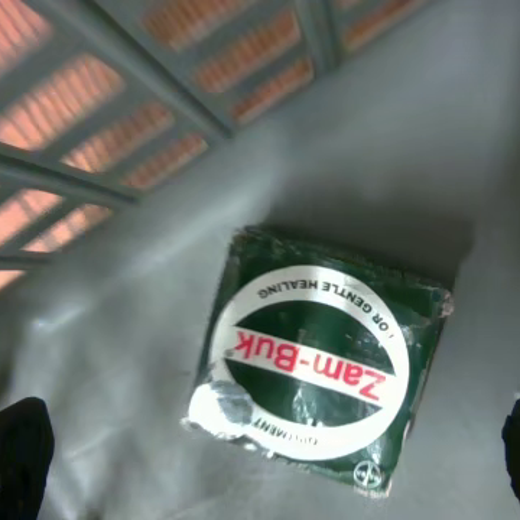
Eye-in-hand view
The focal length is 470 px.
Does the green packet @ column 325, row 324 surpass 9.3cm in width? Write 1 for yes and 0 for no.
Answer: 0
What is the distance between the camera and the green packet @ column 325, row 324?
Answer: ~13.4cm.
